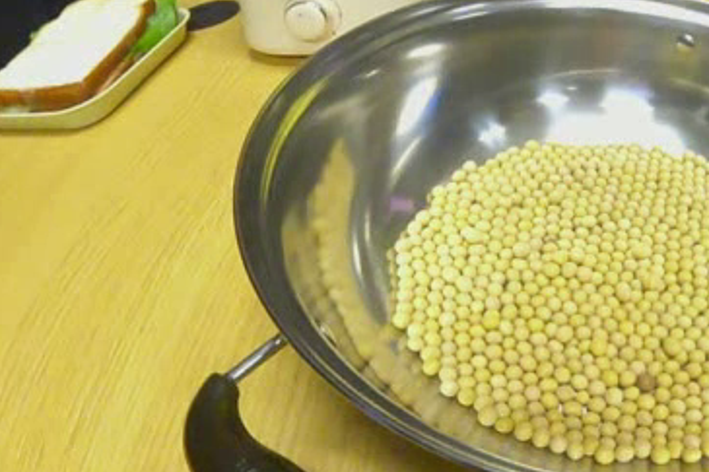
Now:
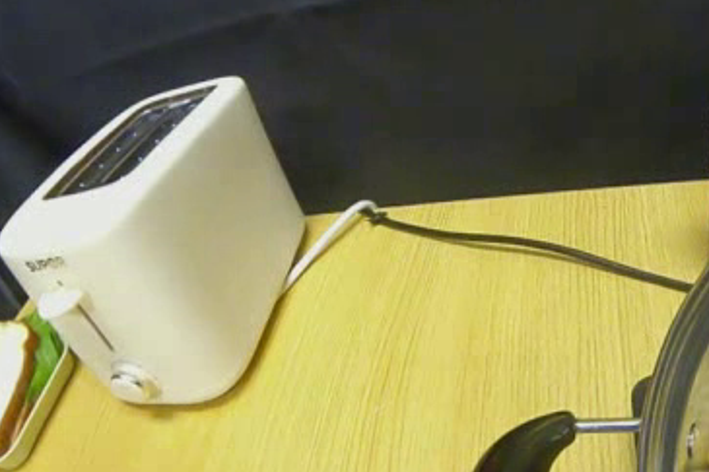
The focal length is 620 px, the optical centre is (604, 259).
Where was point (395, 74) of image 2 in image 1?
out of view
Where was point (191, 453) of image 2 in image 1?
hidden
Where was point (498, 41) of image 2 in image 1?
out of view
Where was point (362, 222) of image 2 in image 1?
out of view
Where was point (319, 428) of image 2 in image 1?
hidden
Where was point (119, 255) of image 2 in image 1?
out of view
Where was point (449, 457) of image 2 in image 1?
hidden
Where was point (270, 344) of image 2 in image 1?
hidden
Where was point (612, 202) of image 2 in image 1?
out of view
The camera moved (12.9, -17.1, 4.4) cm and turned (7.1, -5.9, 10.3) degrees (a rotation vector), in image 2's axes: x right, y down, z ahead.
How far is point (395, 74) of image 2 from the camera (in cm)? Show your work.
Match in image 1: out of view, so can't triangulate
Depth by eye ≈ 52.2 cm
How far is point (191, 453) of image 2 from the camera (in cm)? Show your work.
Match in image 1: hidden, so can't triangulate
Depth by eye ≈ 29.7 cm
